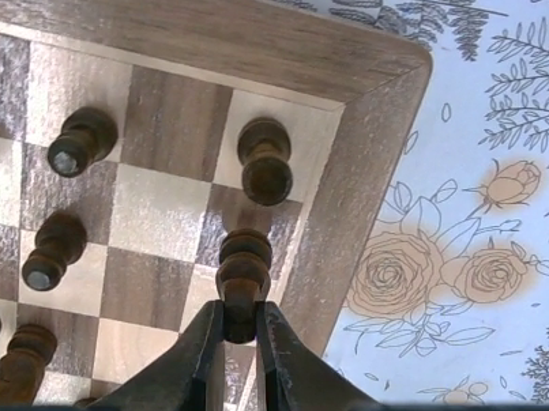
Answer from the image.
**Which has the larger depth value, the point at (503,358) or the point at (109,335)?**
the point at (503,358)

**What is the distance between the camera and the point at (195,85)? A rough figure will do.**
~16 cm

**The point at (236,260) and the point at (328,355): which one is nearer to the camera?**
the point at (236,260)

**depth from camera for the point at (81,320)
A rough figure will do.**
~19 cm

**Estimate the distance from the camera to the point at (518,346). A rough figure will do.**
~23 cm

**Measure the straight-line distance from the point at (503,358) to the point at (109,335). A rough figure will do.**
~17 cm

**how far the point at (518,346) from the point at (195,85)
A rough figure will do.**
~18 cm

